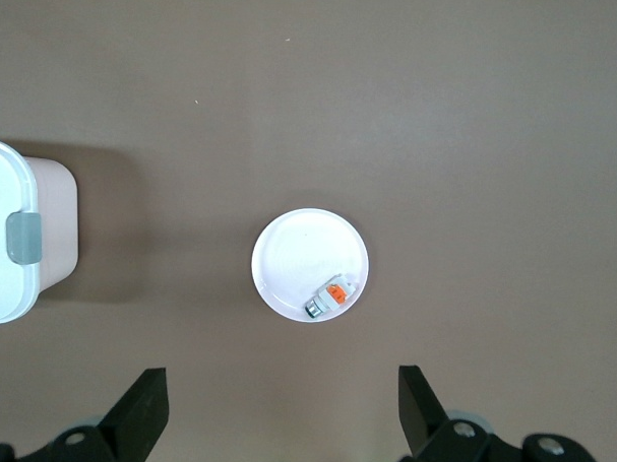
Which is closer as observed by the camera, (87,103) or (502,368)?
(87,103)

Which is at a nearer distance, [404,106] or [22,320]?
[404,106]

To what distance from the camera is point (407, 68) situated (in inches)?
23.22

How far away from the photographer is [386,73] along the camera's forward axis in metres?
0.59

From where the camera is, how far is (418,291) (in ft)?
2.10

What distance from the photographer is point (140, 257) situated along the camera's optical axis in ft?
2.12

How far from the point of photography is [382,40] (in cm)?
58.5

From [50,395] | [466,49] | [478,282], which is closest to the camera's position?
[466,49]

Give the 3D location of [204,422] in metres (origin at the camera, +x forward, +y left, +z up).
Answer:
(0.687, 0.182, -0.338)

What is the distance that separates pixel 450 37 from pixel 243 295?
0.51 m

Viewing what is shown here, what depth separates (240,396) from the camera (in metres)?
0.68

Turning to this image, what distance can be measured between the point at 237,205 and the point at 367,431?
0.45 metres

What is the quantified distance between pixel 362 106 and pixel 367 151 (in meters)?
0.07

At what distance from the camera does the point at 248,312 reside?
655 mm

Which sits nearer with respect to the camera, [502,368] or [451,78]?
[451,78]

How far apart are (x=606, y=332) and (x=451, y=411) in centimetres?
28.5

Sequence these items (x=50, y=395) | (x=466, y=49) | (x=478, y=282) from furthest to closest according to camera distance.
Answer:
(x=50, y=395) → (x=478, y=282) → (x=466, y=49)

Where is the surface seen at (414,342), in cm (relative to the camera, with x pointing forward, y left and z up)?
(65.3, -17.6, -18.6)

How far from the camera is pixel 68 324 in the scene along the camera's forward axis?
668 mm

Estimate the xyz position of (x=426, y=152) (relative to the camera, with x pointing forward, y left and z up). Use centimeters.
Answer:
(60.7, -18.2, 12.1)

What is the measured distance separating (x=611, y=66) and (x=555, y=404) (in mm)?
548

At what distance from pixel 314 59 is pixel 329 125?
10.0cm

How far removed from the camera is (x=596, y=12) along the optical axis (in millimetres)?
570
